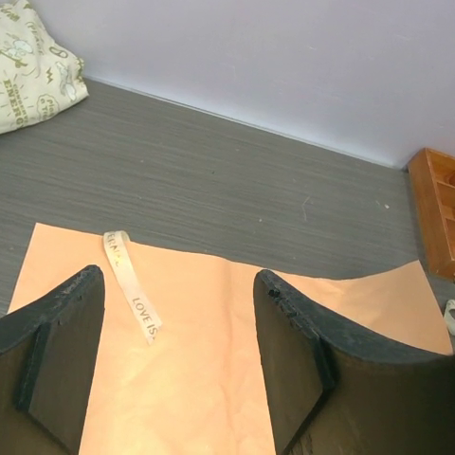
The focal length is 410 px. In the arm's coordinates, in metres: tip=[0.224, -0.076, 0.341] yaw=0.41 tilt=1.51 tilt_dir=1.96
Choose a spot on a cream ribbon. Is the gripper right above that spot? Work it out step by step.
Cream ribbon: pixel (115, 239)
Going straight down, the gripper lands at: (91, 438)
Error right in the image ≈ -0.001 m
Error up in the image ≈ 0.224 m
Image right, in the arm's axes = (cos(yaw), sin(yaw)) = (cos(0.41), sin(0.41)) = (0.917, 0.399)
Image up, in the arm's axes = (-sin(yaw), cos(yaw)) = (-0.399, 0.917)
Move = error right * image right + error up * image up = -0.001 * (0.917, 0.399) + 0.224 * (-0.399, 0.917) = (-0.090, 0.205) m
New position = tip + move = (0.224, -0.076) + (-0.090, 0.205) = (0.134, 0.129) m
Length of the move = sqrt((-0.090)^2 + 0.205^2) = 0.224 m
Lined up (within 0.02 m)? 0.224 >= 0.02, so no
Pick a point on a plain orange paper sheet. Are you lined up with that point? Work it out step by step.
Plain orange paper sheet: pixel (176, 398)
Going straight down, the gripper lands at: (91, 438)
Error right in the image ≈ 0.086 m
Error up in the image ≈ 0.043 m
Image right, in the arm's axes = (cos(yaw), sin(yaw)) = (cos(0.41), sin(0.41)) = (0.917, 0.399)
Image up, in the arm's axes = (-sin(yaw), cos(yaw)) = (-0.399, 0.917)
Move = error right * image right + error up * image up = 0.086 * (0.917, 0.399) + 0.043 * (-0.399, 0.917) = (0.062, 0.074) m
New position = tip + move = (0.224, -0.076) + (0.062, 0.074) = (0.286, -0.002) m
Length of the move = sqrt(0.062^2 + 0.074^2) = 0.097 m
Lined up (within 0.02 m)? 0.097 >= 0.02, so no
